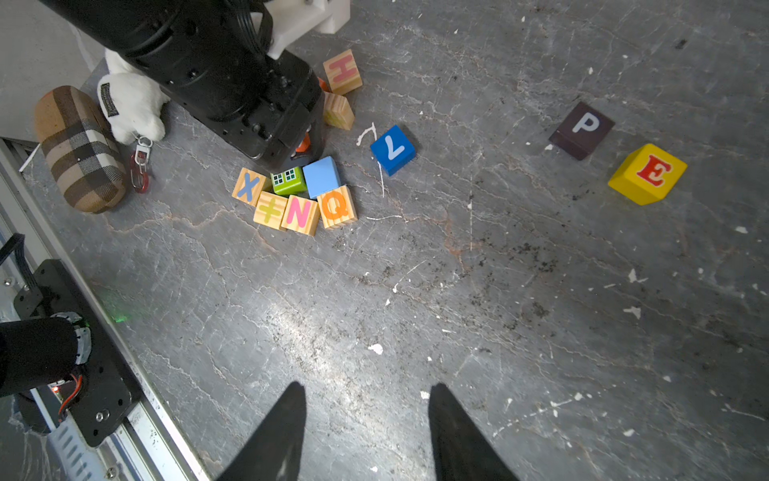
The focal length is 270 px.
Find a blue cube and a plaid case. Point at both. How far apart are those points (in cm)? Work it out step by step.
Blue cube: at (393, 151), depth ≈ 23.7 cm
Plaid case: at (70, 122), depth ≈ 29.8 cm
Offset across the image ≈ 35.6 cm
Depth offset = 29.8 - 23.7 = 6.1 cm
Distance = √(offset across the image² + depth offset²) = √(35.6² + 6.1²) = 36.1 cm
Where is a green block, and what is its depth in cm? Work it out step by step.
Pixel: (289, 182)
Opposite edges: (273, 187), (304, 178)
Size in the image = √((304 - 273)² + (187 - 178)²) = 32 px
Physical size ≈ 3.0 cm
Depth = focal length × physical size / size in the image = 270 × 3.0 / 32 = 25.3 cm
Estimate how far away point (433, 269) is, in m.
0.234
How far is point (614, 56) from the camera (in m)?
0.223
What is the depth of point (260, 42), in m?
0.157
